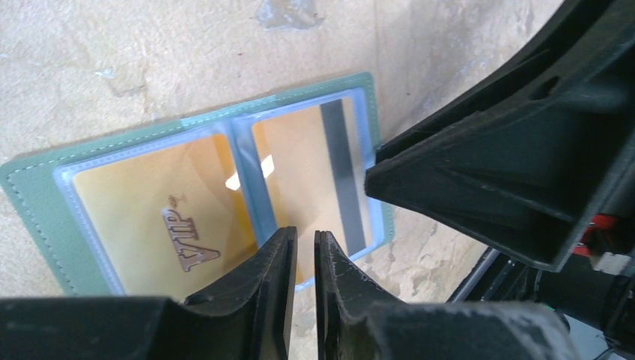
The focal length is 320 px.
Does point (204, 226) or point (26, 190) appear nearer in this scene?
point (26, 190)

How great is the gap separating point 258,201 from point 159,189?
0.142ft

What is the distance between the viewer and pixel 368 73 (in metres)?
0.178

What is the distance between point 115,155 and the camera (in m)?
0.122

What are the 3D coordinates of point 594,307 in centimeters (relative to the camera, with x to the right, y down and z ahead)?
(23.5, 10.9, 27.6)

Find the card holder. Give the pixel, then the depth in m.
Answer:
[30, 195], 0.111 m

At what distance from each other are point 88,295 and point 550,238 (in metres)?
0.179

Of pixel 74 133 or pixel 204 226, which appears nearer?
pixel 74 133

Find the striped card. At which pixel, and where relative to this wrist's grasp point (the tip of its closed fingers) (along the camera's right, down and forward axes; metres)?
(314,172), offset (0.004, -0.029, 0.020)

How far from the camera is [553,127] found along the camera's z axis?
0.106m

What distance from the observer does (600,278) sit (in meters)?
0.278

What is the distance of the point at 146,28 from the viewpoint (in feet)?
0.393

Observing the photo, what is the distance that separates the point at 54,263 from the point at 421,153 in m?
0.147

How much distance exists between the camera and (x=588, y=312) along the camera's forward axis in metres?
0.280

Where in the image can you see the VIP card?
(150,202)

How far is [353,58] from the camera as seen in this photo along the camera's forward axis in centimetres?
17.1

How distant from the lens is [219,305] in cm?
6.4

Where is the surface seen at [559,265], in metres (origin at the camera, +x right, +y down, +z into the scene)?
(0.087, 0.030, 0.117)

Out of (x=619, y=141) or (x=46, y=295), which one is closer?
(x=619, y=141)

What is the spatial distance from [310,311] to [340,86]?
0.130 meters
